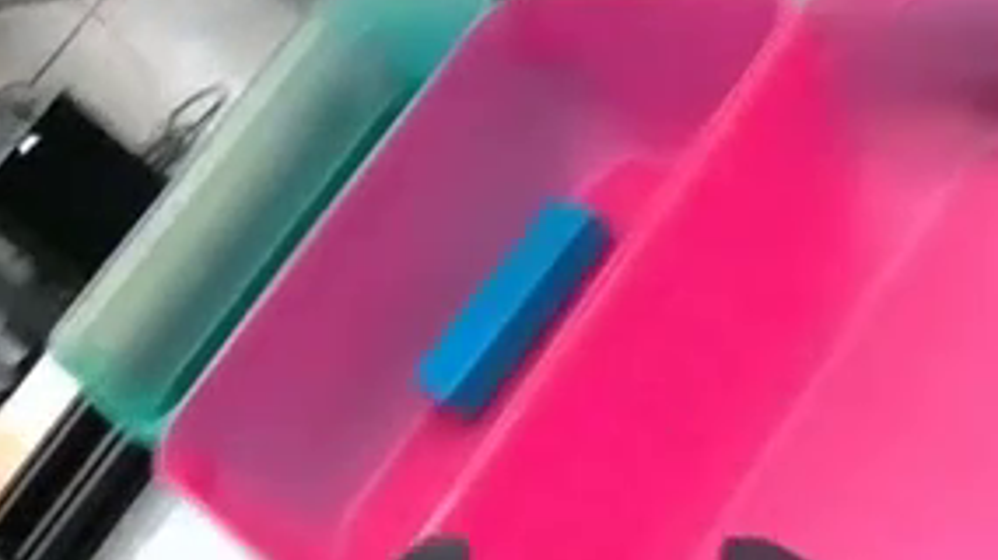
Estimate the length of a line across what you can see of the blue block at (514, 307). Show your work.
True span ≈ 7.8 cm
Endpoints: (436, 405), (590, 214)
Span in the image = √((590 - 436)² + (405 - 214)²) = 245 px
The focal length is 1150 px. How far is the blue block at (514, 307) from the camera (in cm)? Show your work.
Depth = focal length × true span / span in the image = 1150 × 7.8 / 245 = 36.6 cm
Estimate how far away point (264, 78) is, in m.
0.465
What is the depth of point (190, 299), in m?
0.460
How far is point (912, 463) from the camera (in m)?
0.256
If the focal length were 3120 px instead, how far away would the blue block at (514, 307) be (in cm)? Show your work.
Depth = focal length × true span / span in the image = 3120 × 7.8 / 245 = 99.3 cm
